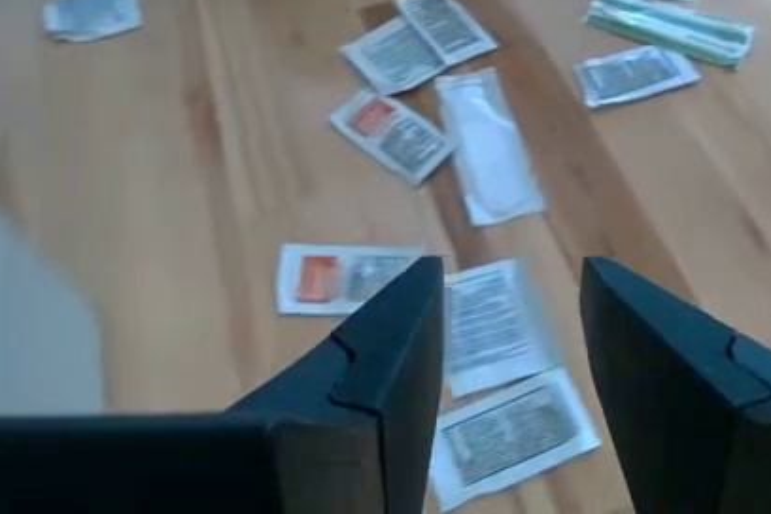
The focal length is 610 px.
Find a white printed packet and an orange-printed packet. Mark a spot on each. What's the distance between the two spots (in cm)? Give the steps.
White printed packet: pixel (407, 144), depth ≈ 30.1 cm
Orange-printed packet: pixel (331, 276), depth ≈ 26.7 cm
Difference across the image ≈ 6.6 cm
Depth difference = 30.1 - 26.7 = 3.4 cm
Distance = √(difference across the image² + depth difference²) = √(6.6² + 3.4²) = 7.4 cm
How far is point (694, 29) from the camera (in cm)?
34.0
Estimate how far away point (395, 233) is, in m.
0.278
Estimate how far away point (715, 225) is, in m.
0.276
